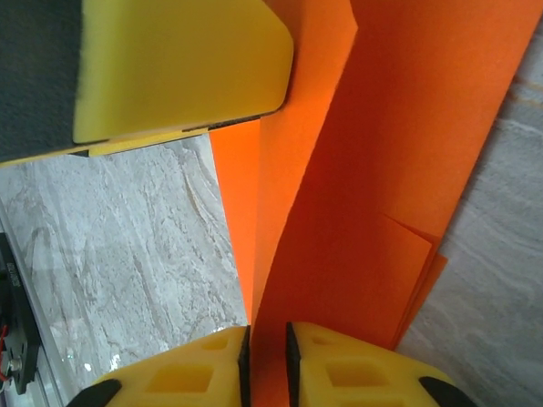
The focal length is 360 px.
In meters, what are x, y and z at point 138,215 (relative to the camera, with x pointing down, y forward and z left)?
(0.006, 0.172, 0.065)

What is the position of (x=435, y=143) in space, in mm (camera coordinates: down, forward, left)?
(-12, 72, -33)

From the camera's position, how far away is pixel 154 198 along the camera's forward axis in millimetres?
162

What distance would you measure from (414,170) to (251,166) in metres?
0.05

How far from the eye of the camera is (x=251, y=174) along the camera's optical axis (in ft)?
0.37

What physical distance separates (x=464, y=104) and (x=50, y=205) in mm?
307

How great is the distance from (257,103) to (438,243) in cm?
4.7

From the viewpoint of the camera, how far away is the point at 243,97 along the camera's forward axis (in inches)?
2.52

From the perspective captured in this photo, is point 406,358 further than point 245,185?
No

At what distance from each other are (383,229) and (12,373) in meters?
0.41

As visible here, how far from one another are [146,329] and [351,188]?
13.3 centimetres

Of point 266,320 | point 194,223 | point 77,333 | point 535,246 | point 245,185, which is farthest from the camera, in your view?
point 77,333

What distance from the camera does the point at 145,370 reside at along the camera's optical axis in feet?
0.22

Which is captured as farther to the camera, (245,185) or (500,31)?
(245,185)

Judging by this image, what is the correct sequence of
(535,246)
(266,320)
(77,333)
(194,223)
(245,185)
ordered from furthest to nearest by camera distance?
1. (77,333)
2. (194,223)
3. (245,185)
4. (266,320)
5. (535,246)

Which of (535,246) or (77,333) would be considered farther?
(77,333)

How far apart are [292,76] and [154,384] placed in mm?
65

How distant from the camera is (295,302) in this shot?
0.274 feet

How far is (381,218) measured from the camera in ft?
0.26

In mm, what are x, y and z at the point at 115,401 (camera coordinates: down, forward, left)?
(32, 57, 26)

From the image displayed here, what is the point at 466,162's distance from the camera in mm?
70

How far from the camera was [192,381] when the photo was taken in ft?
0.23

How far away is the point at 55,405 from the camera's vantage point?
0.27 meters
